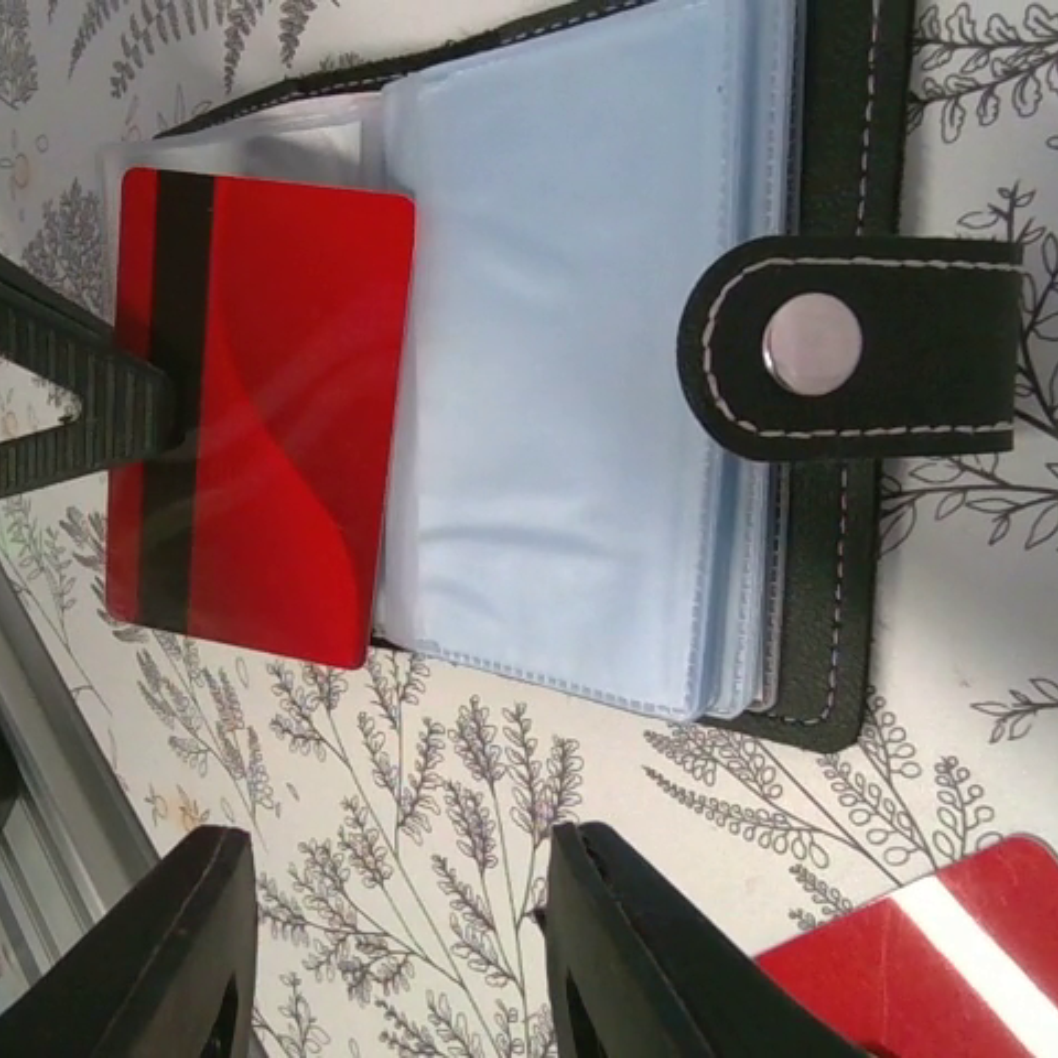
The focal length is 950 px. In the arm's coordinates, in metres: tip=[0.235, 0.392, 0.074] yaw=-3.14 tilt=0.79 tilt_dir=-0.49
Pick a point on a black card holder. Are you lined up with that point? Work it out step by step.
Black card holder: pixel (924, 292)
Spot straight below the gripper: (699, 731)
Offset right in the picture: about 0.035 m
Offset up in the picture: about 0.057 m
Picture right, in the arm's axes = (cos(yaw), sin(yaw)) = (cos(-3.14), sin(-3.14)) = (-1.000, -0.002)
Picture up, in the arm's axes = (-sin(yaw), cos(yaw)) = (0.002, -1.000)
Move = offset right * picture right + offset up * picture up = 0.035 * (-1.000, -0.002) + 0.057 * (0.002, -1.000) = (-0.035, -0.057) m
New position = tip + move = (0.235, 0.392) + (-0.035, -0.057) = (0.200, 0.335) m
Length of the move = sqrt((-0.035)^2 + (-0.057)^2) = 0.067 m
Lined up (within 0.02 m)? 0.067 >= 0.02, so no
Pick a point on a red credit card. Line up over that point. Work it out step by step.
Red credit card: pixel (263, 265)
Spot straight below the gripper: (699, 731)
Offset right in the picture: about -0.068 m
Offset up in the picture: about 0.073 m
Picture right, in the arm's axes = (cos(yaw), sin(yaw)) = (cos(-3.14), sin(-3.14)) = (-1.000, -0.002)
Picture up, in the arm's axes = (-sin(yaw), cos(yaw)) = (0.002, -1.000)
Move = offset right * picture right + offset up * picture up = -0.068 * (-1.000, -0.002) + 0.073 * (0.002, -1.000) = (0.068, -0.073) m
New position = tip + move = (0.235, 0.392) + (0.068, -0.073) = (0.303, 0.319) m
Length of the move = sqrt(0.068^2 + (-0.073)^2) = 0.100 m
Already lined up (within 0.02 m)? 0.100 >= 0.02, so no
